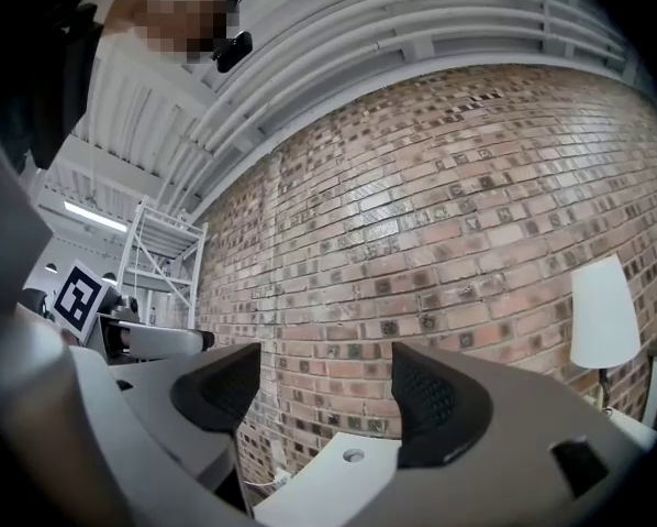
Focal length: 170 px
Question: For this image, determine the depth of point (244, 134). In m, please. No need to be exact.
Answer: Looks like 1.25 meters.

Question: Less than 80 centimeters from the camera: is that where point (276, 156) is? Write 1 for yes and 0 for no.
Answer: 0

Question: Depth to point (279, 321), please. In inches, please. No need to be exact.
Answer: Roughly 26 inches.

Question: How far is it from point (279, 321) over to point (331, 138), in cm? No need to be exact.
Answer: About 98 centimeters apart.

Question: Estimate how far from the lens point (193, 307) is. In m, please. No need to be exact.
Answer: About 1.06 meters.

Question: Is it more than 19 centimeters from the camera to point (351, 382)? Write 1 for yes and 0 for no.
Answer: 1

